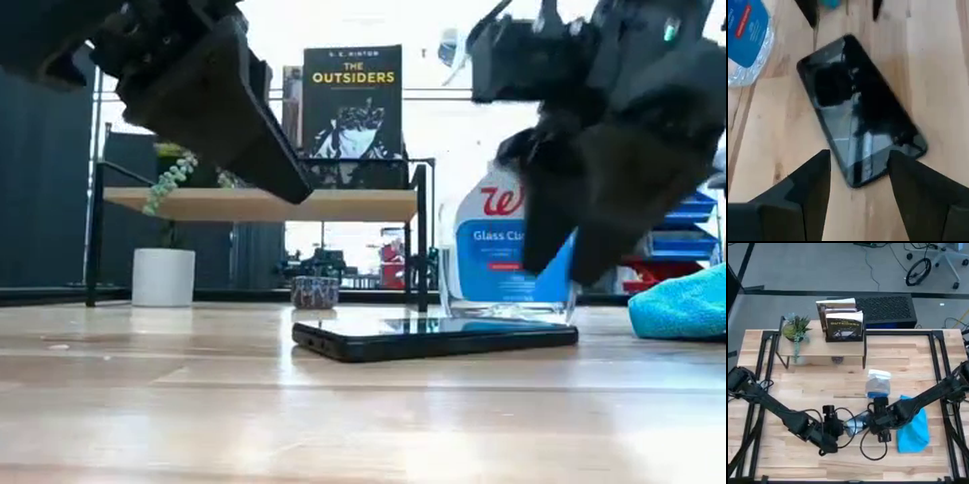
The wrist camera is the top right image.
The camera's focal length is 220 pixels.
<question>How broad is the black phone seen at column 857, row 110? A rough figure will do. Tell me briefly.</question>
<answer>Maybe 8 centimeters.</answer>
<question>From this vantage point, how far off is the black phone seen at column 857, row 110? A rough figure will do. Tell me briefly.</question>
<answer>Depth: 21 centimeters.</answer>
